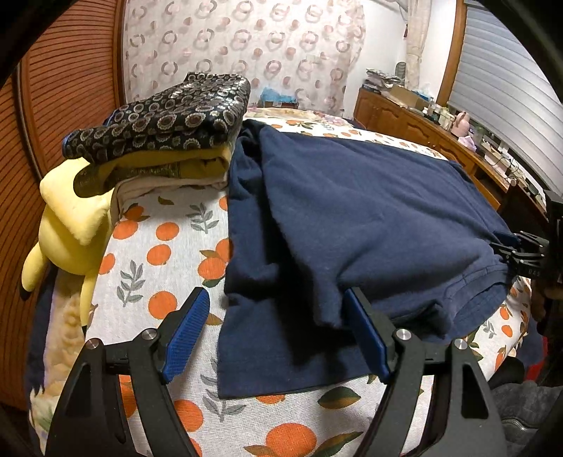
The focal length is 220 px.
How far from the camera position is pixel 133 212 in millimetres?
169

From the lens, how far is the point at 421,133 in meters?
1.220

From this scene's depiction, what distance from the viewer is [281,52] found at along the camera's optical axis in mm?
1400

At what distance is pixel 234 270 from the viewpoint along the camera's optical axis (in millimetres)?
132

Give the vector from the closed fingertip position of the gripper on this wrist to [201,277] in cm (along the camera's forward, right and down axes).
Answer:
(0.8, -4.9, -0.7)

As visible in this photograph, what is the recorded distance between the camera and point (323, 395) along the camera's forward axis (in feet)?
0.309

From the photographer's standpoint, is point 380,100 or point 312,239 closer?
point 312,239

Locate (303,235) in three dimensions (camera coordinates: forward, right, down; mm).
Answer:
(130, 17, -1)

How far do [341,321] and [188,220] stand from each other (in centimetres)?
13.9

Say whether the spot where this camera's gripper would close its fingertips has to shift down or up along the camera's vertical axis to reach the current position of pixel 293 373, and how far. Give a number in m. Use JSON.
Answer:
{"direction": "down", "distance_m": 0.040}

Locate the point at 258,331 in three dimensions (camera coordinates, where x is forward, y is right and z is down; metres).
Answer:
(0.116, -0.009, 0.054)

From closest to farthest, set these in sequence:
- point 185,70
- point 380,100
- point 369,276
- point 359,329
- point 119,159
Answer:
point 359,329
point 369,276
point 119,159
point 185,70
point 380,100

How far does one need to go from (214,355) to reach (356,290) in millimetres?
86

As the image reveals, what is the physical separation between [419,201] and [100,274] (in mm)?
299

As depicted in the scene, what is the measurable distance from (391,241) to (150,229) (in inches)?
7.31

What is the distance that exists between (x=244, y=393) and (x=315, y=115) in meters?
1.486

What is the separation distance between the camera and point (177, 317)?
8.3 centimetres

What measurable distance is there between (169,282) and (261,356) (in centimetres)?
7.7

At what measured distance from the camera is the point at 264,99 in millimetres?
1646

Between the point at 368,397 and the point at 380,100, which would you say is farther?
the point at 380,100

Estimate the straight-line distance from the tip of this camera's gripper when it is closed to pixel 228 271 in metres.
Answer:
0.032

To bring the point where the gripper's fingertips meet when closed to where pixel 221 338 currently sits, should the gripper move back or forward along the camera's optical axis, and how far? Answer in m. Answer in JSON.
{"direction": "back", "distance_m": 0.020}

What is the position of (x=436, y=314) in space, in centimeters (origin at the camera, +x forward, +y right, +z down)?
(11.2, 11.1, 5.3)

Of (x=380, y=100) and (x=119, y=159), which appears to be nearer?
(x=119, y=159)

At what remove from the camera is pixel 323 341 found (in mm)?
114

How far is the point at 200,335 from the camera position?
113mm

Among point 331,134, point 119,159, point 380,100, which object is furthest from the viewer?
point 380,100
